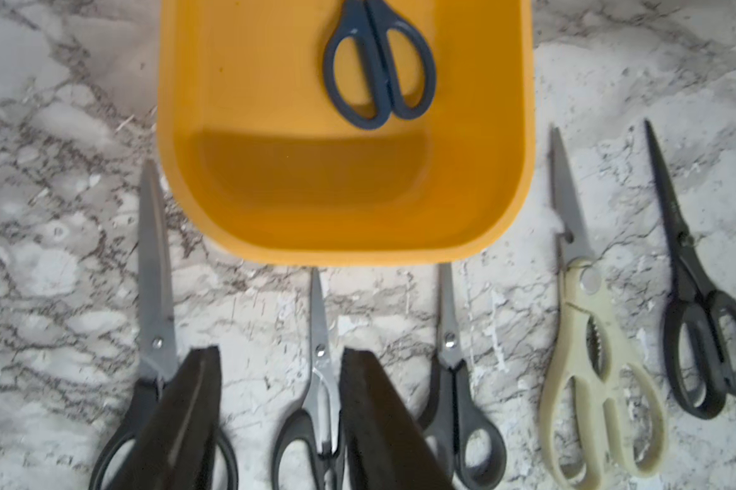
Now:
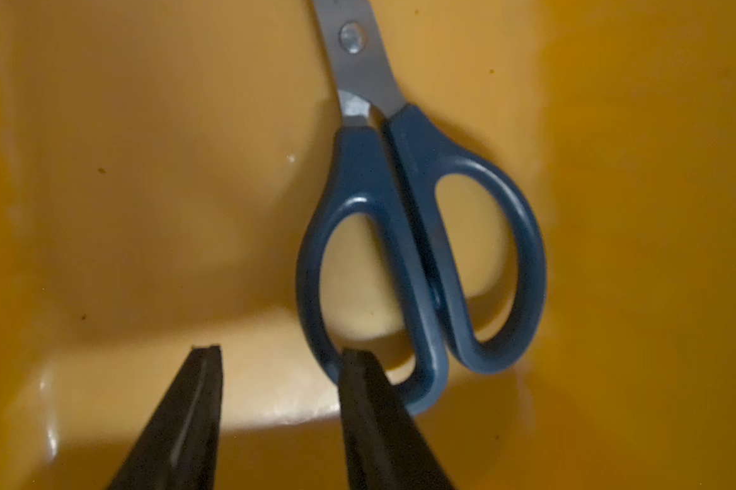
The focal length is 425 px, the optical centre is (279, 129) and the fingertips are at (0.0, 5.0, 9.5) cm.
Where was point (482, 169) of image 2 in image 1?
[409, 30]
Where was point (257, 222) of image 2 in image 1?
[305, 41]
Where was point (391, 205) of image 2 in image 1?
[366, 34]
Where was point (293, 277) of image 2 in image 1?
[321, 65]
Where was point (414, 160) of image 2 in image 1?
[378, 16]
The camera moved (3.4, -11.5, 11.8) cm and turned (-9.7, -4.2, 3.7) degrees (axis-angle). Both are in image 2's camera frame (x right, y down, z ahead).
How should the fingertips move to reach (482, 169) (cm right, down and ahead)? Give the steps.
Match in image 1: (409, 30)
Lens distortion: small
Without the rotation = (409, 30) rotated by (9.7, 4.2, -3.7) degrees = (443, -64)
Parallax in y = -64 - 169 = -233 px
Pixels from centre = -64 - 129 = -193 px
Depth = (focal length * move down - pixels from centre * move ahead) / parallax = (425 * (-11.5) - (-193) * 11.8) / (-233) = (-4887.5 - (-2277.4)) / (-233) = -2610.1 / (-233) = 11.2 cm
Right of the camera = (x - centre x) * depth / focal length = (482 - 279) * 11.2 / 425 = 5.3 cm
Down from the camera = (y - centre y) * depth / focal length = (169 - 129) * 11.2 / 425 = 1.1 cm
Offset = (right, down, depth) - fingertips = (5.3, 1.1, 11.2) - (0.0, 5.0, 9.5) = (5.3, -3.9, 1.7) cm
Between the fingers? no
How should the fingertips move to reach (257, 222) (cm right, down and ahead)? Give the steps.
Match in image 1: (305, 41)
Lens distortion: small
Without the rotation = (305, 41) rotated by (9.7, 4.2, -3.7) degrees = (330, -41)
Parallax in y = -41 - 222 = -263 px
Pixels from centre = -41 - 129 = -170 px
Depth = (focal length * move down - pixels from centre * move ahead) / parallax = (425 * (-11.5) - (-170) * 11.8) / (-263) = (-4887.5 - (-2006)) / (-263) = -2881.5 / (-263) = 11.0 cm
Right of the camera = (x - centre x) * depth / focal length = (257 - 279) * 11.0 / 425 = -0.6 cm
Down from the camera = (y - centre y) * depth / focal length = (222 - 129) * 11.0 / 425 = 2.4 cm
Offset = (right, down, depth) - fingertips = (-0.6, 2.4, 11.0) - (0.0, 5.0, 9.5) = (-0.6, -2.6, 1.5) cm
Between the fingers? no
